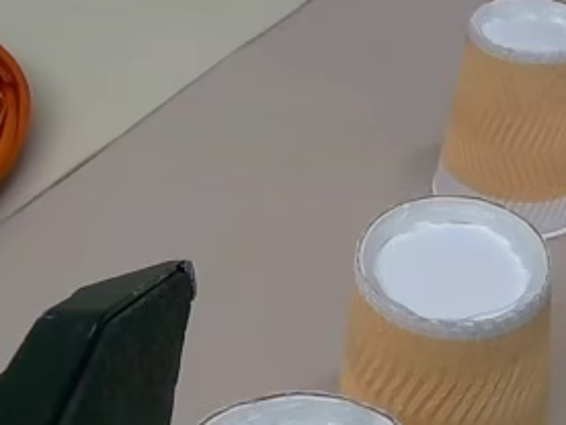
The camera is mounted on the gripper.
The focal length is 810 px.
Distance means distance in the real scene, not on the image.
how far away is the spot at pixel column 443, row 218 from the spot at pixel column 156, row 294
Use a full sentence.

The real-world distance between the spot at pixel column 156, row 294 and the spot at pixel column 443, row 218 is approximately 147 mm.

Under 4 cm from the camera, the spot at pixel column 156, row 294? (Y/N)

N

